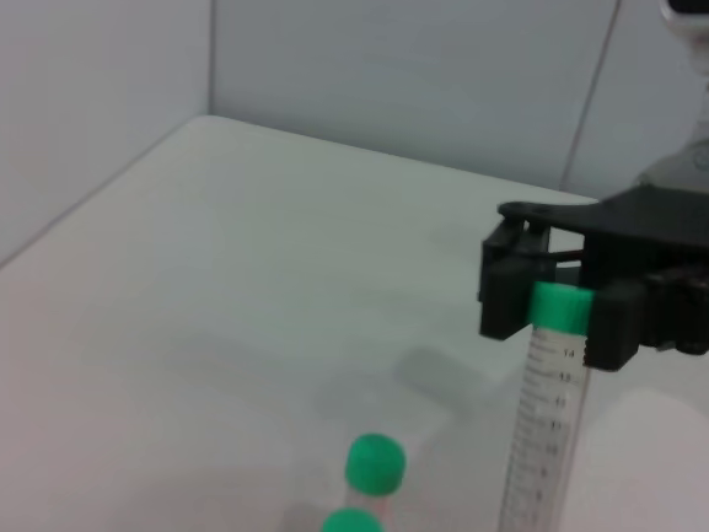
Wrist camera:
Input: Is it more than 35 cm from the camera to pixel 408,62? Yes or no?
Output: yes
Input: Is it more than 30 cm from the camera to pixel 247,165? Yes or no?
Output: yes
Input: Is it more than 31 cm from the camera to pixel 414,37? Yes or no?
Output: yes
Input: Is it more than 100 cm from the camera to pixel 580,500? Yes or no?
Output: no
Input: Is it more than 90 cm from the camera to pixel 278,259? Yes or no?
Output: no
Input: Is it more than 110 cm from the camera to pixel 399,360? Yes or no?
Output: no
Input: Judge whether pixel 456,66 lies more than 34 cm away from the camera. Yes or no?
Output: yes
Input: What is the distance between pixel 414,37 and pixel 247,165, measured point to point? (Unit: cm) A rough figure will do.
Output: 20 cm
